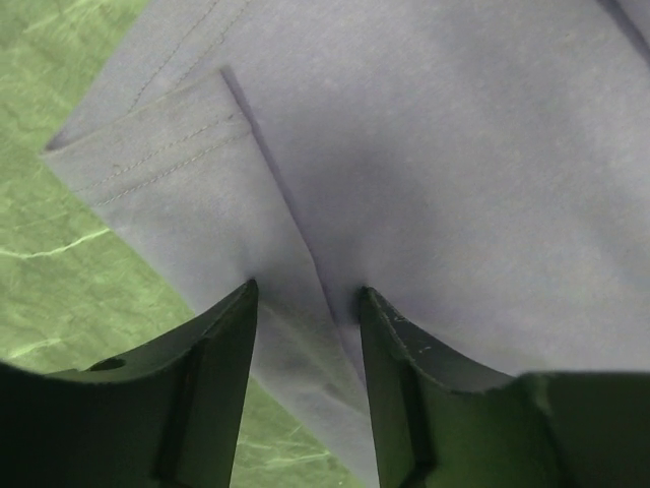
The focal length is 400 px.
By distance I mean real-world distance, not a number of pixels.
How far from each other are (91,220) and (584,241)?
179mm

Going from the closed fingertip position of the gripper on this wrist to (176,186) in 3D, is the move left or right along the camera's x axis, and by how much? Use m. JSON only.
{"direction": "left", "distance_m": 0.046}

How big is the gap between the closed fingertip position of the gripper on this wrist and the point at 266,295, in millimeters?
17

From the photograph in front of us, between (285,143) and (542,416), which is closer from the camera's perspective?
(542,416)

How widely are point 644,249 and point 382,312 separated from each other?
4.10 inches

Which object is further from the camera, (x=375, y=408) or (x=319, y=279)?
(x=319, y=279)

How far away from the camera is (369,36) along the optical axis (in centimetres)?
11.8

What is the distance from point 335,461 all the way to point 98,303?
12.9 cm

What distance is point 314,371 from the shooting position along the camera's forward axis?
168 mm

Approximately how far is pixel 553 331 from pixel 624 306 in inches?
1.07

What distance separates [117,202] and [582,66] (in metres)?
0.159

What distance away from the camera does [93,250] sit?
0.150 metres

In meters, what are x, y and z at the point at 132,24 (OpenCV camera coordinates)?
(-0.058, -0.067, 0.119)

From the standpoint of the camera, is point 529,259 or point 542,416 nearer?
point 542,416

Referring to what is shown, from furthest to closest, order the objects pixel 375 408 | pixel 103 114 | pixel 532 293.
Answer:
pixel 532 293
pixel 103 114
pixel 375 408

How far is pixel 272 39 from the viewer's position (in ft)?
0.391

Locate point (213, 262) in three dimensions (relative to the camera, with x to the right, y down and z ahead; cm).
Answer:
(-4.1, 0.6, 15.0)

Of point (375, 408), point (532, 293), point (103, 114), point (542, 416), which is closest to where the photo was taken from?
point (542, 416)

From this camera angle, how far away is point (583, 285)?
14.8 centimetres

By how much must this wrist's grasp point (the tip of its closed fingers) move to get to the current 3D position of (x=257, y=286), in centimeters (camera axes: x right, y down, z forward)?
(-1.9, -0.2, 0.4)

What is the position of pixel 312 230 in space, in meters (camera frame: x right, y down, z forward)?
(-0.004, -0.006, 0.143)

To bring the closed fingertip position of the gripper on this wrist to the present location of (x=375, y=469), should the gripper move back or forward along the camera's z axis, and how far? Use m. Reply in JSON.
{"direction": "forward", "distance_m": 0.041}

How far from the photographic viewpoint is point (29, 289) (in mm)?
157

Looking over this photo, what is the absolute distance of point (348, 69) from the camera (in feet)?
0.399

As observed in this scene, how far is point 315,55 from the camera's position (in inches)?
4.75

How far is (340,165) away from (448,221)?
0.043 metres

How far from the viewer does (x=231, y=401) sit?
112 mm
